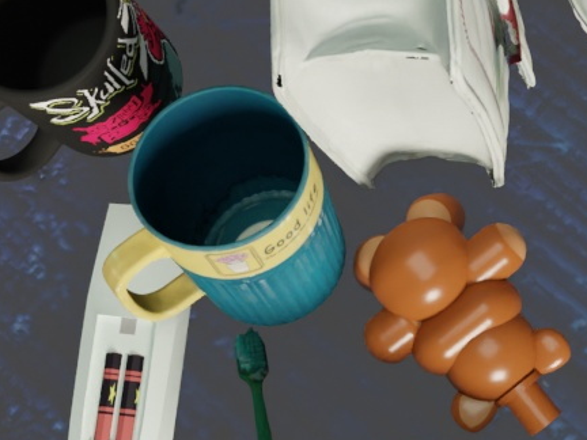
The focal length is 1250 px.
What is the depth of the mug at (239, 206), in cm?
60.0
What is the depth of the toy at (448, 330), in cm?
62.1
